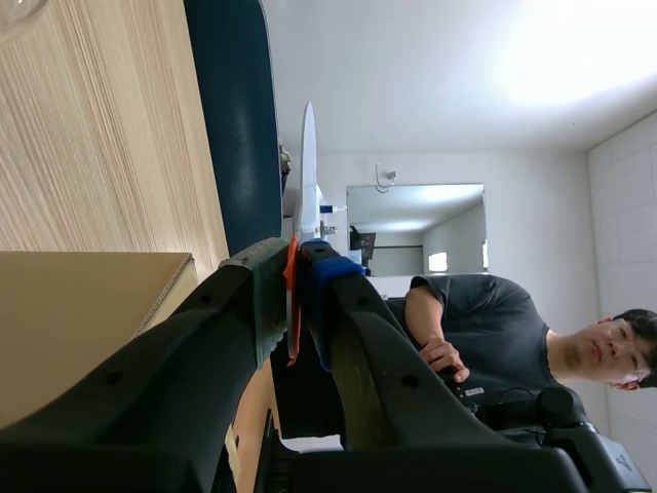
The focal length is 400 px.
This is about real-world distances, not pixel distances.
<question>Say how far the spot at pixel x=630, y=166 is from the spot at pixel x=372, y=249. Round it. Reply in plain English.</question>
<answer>The direct distance between the spot at pixel x=630, y=166 and the spot at pixel x=372, y=249 works out to 1.8m.</answer>
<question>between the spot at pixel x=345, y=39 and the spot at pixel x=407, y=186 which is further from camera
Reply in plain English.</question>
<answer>Of the spot at pixel x=345, y=39 and the spot at pixel x=407, y=186, the more distant from the viewpoint is the spot at pixel x=407, y=186.</answer>
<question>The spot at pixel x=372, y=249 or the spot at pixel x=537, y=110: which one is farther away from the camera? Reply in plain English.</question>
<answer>Out of the spot at pixel x=372, y=249 and the spot at pixel x=537, y=110, the one further from the camera is the spot at pixel x=372, y=249.</answer>
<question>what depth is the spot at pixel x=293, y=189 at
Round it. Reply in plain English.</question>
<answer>The estimated depth of the spot at pixel x=293, y=189 from the camera is 2.9m.</answer>
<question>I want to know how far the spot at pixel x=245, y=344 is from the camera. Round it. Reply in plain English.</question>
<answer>Seen from the camera, the spot at pixel x=245, y=344 lies at a depth of 0.1m.</answer>
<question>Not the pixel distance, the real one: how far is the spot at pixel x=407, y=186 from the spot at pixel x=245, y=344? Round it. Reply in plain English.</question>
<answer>The distance from the spot at pixel x=407, y=186 to the spot at pixel x=245, y=344 is 2.9m.</answer>
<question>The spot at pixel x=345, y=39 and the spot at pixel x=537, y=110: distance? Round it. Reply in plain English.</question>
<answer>The distance of the spot at pixel x=345, y=39 from the spot at pixel x=537, y=110 is about 1.2m.</answer>
